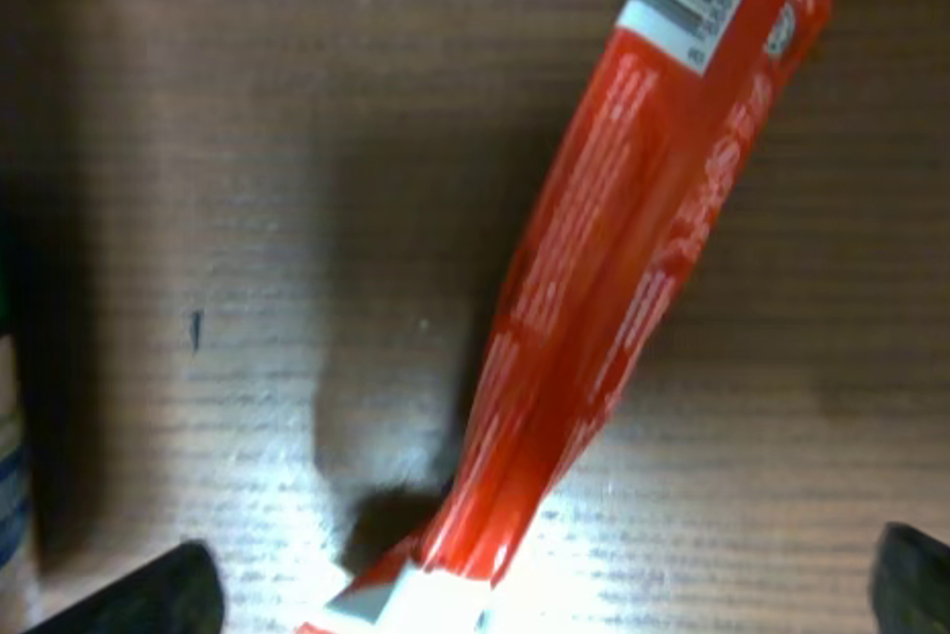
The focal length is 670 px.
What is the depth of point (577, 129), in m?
0.09
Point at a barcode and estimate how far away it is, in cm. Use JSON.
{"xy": [673, 21], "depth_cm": 8.8}
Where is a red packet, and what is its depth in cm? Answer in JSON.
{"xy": [709, 46], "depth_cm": 8.9}
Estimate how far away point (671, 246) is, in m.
0.10
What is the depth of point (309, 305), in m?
0.11
